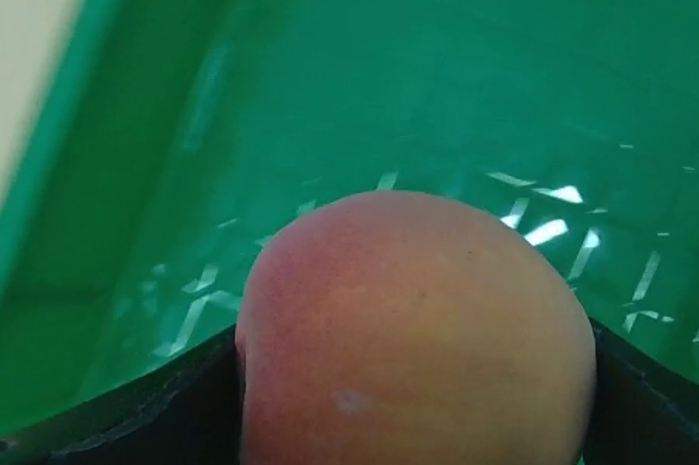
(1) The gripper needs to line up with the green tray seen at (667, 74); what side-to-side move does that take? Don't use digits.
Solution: right by ten centimetres
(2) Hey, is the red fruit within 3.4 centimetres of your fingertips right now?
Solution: no
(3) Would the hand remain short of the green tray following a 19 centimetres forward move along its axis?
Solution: no
